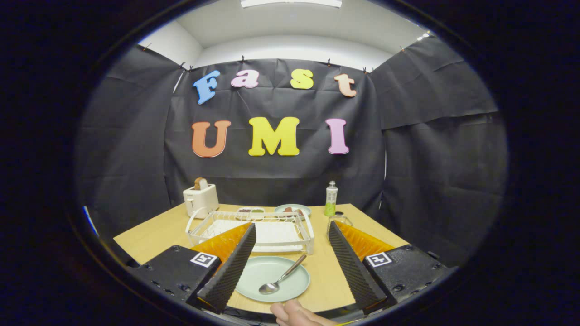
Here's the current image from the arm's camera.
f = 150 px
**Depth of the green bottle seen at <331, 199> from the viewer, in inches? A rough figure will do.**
28 inches

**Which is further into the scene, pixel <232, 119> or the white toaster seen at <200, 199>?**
pixel <232, 119>

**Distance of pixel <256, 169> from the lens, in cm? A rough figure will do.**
94 centimeters

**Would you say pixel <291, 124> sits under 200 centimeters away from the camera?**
yes

